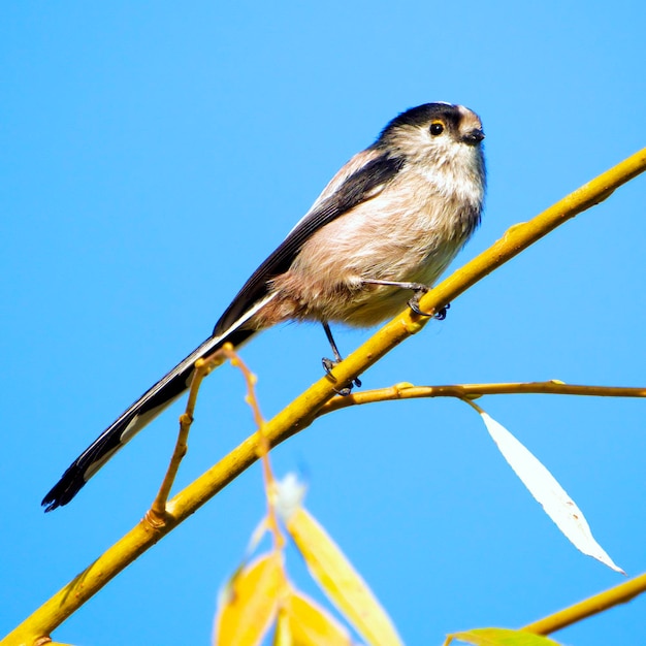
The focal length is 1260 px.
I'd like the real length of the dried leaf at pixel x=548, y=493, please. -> 55 millimetres
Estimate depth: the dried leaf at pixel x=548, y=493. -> 324 millimetres
